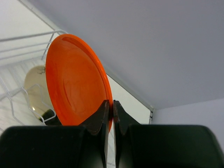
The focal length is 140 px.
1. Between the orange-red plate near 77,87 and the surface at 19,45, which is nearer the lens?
The orange-red plate near 77,87.
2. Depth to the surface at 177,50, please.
42.0 cm.
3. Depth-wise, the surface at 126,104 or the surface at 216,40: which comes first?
The surface at 216,40.
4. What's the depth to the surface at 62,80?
20.9 cm.
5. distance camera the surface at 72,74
19.1 cm.
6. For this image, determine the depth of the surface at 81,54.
16.7 cm.
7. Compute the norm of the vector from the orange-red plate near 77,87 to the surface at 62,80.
3.4 cm.
